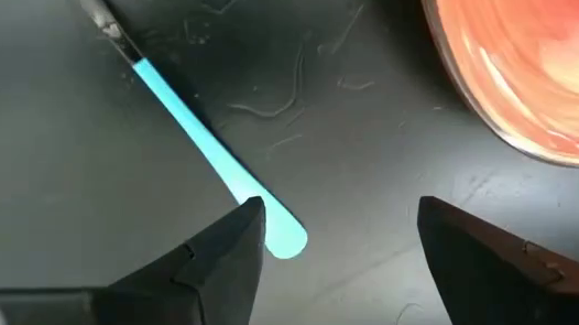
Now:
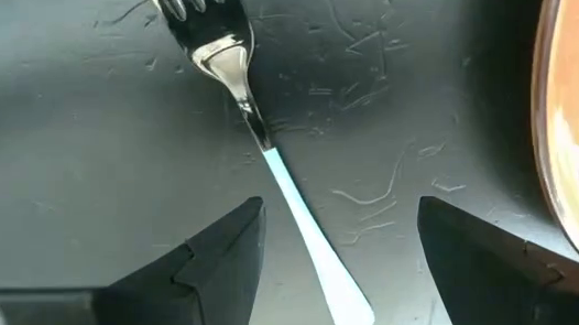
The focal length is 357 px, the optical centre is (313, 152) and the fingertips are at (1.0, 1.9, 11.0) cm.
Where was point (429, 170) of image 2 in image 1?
[332, 70]
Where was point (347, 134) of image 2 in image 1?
[231, 39]
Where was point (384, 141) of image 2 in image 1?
[275, 42]
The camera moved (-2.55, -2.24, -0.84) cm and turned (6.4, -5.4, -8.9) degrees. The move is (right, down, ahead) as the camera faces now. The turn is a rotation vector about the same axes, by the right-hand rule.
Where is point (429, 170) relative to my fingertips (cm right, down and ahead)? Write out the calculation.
Match in image 1: (332, 70)
Lens distortion: small
Without the rotation = (332, 70) rotated by (-6.4, 5.4, 8.9) degrees = (375, 117)
Disparity in x = 375 - 429 = -54 px
Pixels from centre = 375 - 313 = 62 px
Depth = (focal length * move right - pixels from centre * move ahead) / disparity = (357 * (-2.55) - 62 * (-0.84)) / (-54) = (-910.35 - (-52.08)) / (-54) = -858.27 / (-54) = 15.9 cm
Right of the camera = (x - centre x) * depth / focal length = (429 - 313) * 15.9 / 357 = 5.2 cm
Down from the camera = (y - centre y) * depth / focal length = (170 - 152) * 15.9 / 357 = 0.8 cm
Offset = (right, down, depth) - fingertips = (5.2, 0.8, 15.9) - (1.0, 1.9, 11.0) = (4.2, -1.1, 4.9) cm
Would closing now pinch that exact spot? no
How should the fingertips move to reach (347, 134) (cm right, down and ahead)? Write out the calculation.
Match in image 1: (231, 39)
Lens distortion: small
Without the rotation = (231, 39) rotated by (-6.4, 5.4, 8.9) degrees = (282, 75)
Disparity in x = 282 - 347 = -65 px
Pixels from centre = 282 - 313 = -31 px
Depth = (focal length * move right - pixels from centre * move ahead) / disparity = (357 * (-2.55) - (-31) * (-0.84)) / (-65) = (-910.35 - 26.04) / (-65) = -936.39 / (-65) = 14.4 cm
Right of the camera = (x - centre x) * depth / focal length = (347 - 313) * 14.4 / 357 = 1.4 cm
Down from the camera = (y - centre y) * depth / focal length = (134 - 152) * 14.4 / 357 = -0.7 cm
Offset = (right, down, depth) - fingertips = (1.4, -0.7, 14.4) - (1.0, 1.9, 11.0) = (0.4, -2.6, 3.4) cm
Would closing now pinch that exact spot? no
